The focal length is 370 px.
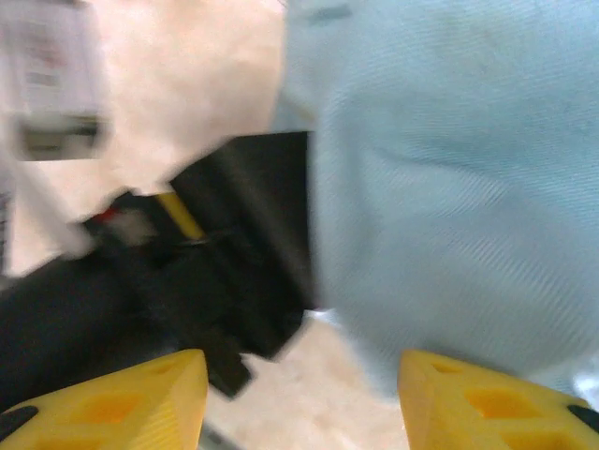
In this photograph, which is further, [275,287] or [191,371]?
[275,287]

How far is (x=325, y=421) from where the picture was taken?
0.728ft

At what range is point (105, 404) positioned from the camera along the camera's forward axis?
0.232ft

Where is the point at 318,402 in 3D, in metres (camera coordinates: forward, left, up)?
(0.222, -0.011, -0.105)

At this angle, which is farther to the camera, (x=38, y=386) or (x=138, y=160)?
(x=138, y=160)

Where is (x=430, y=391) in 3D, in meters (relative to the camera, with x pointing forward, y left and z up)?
(0.072, -0.026, -0.032)

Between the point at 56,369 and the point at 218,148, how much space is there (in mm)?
74

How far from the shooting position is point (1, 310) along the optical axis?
101mm

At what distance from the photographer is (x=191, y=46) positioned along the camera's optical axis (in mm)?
219

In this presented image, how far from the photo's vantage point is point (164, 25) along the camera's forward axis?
0.741 ft

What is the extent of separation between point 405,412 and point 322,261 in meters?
0.05

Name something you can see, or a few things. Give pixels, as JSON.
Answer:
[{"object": "trousers", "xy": [449, 169]}]

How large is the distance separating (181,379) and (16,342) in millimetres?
54

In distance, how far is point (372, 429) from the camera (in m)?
0.21

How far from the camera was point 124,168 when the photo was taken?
0.857ft

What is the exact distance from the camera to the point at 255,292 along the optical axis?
11.1 cm

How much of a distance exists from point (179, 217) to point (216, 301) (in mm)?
34

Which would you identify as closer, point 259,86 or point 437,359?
point 437,359
